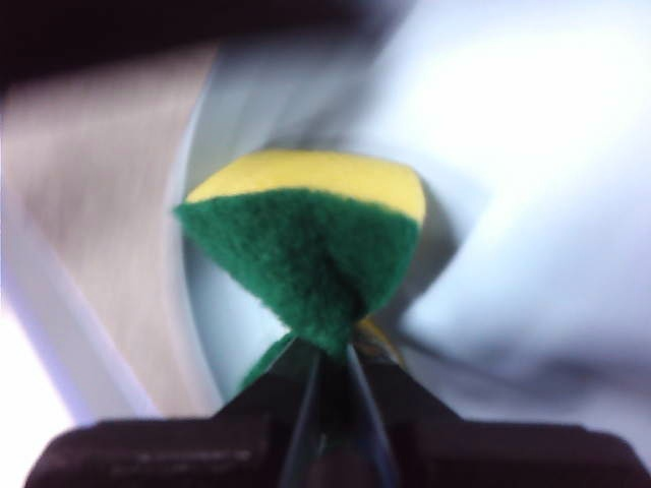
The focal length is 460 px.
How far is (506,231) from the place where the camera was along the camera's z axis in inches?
6.62

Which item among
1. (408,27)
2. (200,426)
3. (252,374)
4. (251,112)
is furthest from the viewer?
(251,112)

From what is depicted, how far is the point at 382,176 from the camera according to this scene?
158 millimetres

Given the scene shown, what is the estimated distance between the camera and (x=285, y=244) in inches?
4.56

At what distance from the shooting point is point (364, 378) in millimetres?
95

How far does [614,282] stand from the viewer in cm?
16.1

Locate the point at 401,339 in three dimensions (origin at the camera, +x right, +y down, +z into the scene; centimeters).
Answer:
(2.8, 4.0, 19.1)

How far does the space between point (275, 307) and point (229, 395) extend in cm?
10.1

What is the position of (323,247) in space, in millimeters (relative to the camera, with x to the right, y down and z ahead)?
(-3, 1, 120)

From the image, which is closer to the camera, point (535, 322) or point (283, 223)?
point (283, 223)

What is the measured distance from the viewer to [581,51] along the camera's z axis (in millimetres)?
151

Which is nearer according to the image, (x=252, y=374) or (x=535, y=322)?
(x=252, y=374)

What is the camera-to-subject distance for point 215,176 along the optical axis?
168mm

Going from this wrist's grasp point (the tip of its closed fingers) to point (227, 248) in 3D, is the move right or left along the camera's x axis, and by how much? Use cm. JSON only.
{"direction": "left", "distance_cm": 2.7}

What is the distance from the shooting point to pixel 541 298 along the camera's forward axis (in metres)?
0.169

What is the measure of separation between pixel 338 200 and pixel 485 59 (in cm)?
7.8

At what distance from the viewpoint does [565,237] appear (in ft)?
0.538

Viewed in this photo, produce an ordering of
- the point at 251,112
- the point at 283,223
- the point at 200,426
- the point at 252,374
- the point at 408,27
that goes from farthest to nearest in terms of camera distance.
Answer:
the point at 251,112, the point at 408,27, the point at 252,374, the point at 283,223, the point at 200,426

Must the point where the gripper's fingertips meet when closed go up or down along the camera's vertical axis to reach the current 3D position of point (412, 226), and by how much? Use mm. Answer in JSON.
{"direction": "up", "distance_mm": 31}

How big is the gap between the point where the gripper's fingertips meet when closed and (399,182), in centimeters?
5.7

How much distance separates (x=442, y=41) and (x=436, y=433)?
0.463ft

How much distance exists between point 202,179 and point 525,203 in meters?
0.123

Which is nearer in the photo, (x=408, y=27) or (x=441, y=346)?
(x=408, y=27)

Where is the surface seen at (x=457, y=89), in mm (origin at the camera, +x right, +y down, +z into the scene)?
(44, -54, 162)

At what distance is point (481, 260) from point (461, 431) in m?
0.123

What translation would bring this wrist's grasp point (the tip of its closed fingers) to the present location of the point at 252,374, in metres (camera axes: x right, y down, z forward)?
(-0.024, 0.014, 0.004)
